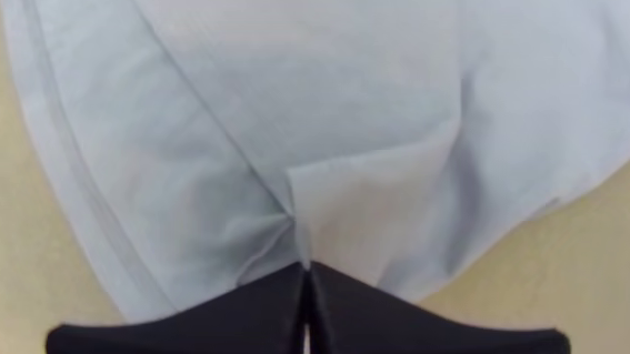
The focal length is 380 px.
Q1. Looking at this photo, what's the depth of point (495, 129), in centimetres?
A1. 15.7 centimetres

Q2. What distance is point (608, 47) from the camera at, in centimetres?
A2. 18.6 centimetres

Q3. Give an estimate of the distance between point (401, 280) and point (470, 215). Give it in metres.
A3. 0.039 metres

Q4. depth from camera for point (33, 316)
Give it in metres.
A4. 0.127 metres

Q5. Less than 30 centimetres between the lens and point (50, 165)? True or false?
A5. true

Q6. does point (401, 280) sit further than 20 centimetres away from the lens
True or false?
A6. false

